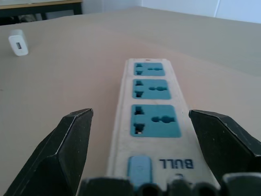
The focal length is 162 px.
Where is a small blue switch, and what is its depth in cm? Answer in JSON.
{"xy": [139, 168], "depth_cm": 8.0}
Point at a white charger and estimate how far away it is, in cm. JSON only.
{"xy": [19, 42], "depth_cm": 30.1}
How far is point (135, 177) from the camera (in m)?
0.076
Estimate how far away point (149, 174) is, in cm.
7.7
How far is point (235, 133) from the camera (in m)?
0.066
